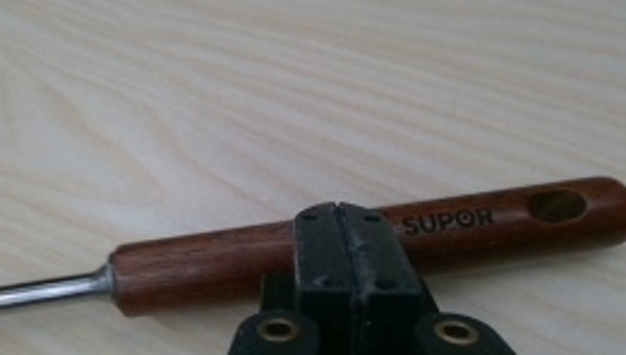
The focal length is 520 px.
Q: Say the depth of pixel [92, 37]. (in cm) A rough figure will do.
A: 19
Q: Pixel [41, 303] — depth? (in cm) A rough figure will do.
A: 12
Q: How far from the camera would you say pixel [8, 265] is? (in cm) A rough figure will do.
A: 14
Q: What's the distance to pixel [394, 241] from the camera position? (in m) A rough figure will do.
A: 0.09
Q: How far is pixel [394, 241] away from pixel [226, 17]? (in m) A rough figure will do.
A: 0.14
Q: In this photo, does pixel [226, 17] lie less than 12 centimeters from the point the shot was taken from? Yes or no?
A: no
